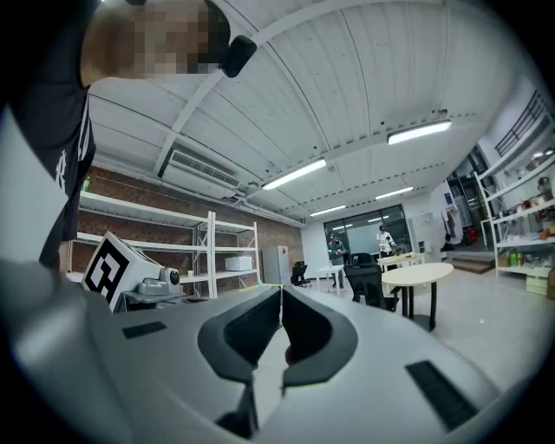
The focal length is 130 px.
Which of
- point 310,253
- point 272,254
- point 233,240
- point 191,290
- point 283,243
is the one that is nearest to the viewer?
point 191,290

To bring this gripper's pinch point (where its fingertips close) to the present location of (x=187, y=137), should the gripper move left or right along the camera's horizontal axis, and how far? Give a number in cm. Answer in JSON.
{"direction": "left", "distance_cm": 126.8}

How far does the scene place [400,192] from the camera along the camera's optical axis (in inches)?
120.17

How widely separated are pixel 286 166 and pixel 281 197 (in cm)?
141.2

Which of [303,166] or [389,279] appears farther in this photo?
[303,166]

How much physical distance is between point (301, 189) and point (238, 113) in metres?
2.466

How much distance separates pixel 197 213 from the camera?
7.732 feet

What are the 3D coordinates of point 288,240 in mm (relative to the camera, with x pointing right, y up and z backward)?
(291, -719, -5220)

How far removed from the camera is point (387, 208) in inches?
183.34

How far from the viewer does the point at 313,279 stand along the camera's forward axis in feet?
17.972

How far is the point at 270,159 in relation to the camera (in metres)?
2.221

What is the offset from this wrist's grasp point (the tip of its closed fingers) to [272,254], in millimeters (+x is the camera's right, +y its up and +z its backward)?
(-219, -799, -3337)

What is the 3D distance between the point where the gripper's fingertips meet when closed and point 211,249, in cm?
202.3

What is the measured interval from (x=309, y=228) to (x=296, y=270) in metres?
2.634

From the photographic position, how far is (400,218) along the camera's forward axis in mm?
4310

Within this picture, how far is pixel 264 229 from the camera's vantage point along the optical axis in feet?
13.459

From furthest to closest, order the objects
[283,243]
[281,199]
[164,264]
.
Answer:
[283,243], [281,199], [164,264]

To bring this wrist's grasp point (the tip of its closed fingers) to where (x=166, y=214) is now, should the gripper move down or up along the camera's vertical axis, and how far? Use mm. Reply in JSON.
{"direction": "up", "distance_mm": 158}

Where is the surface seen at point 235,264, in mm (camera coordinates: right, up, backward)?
(-845, -779, -2278)

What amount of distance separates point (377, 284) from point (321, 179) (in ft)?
8.473

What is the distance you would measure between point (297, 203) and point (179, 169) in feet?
11.380

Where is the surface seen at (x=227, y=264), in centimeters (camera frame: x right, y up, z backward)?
(-105.3, -81.2, -239.9)

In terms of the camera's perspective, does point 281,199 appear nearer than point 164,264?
No

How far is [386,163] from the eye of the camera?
2438 millimetres

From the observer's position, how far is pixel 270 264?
3412 mm

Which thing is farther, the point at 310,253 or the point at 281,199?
the point at 310,253

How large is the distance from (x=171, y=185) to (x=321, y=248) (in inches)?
220.88
